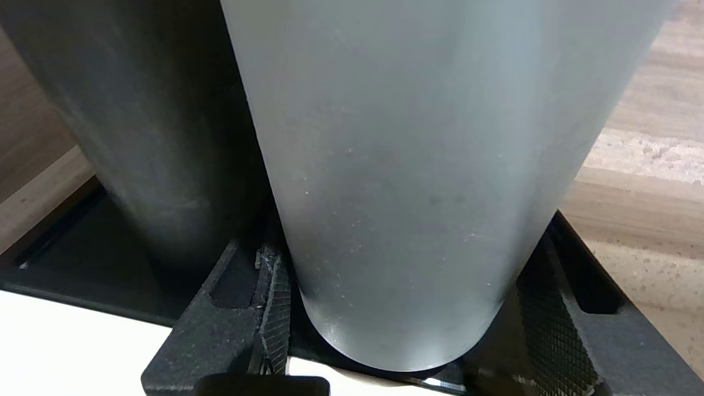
Roughly how far is the grey cup @ (406, 165) from the darker cup @ (146, 133) in the actual scene? Use millimetres. Number only.
Answer: 87
What's the depth to the darker cup @ (146, 133)? Use millimetres. Number only.
Answer: 107
Depth comparison between pixel (703, 231) and the grey cup @ (406, 165): which is farther?
Answer: pixel (703, 231)
Is it the case that pixel (410, 88) lies farther from the camera than pixel (561, 379)? (yes/no)
Answer: No
From where this photo was taken, how far away is pixel (674, 62)? Use millimetres. Number only.
Answer: 153
Of the two, pixel (122, 57) and pixel (63, 337), which is closest to the camera?
Answer: pixel (122, 57)
How far does the camera sit from pixel (112, 378)? Use millimetres. Number only.
Answer: 123
Distance, pixel (703, 231) to pixel (122, 57)? Use millimetres. Number only.
Answer: 254
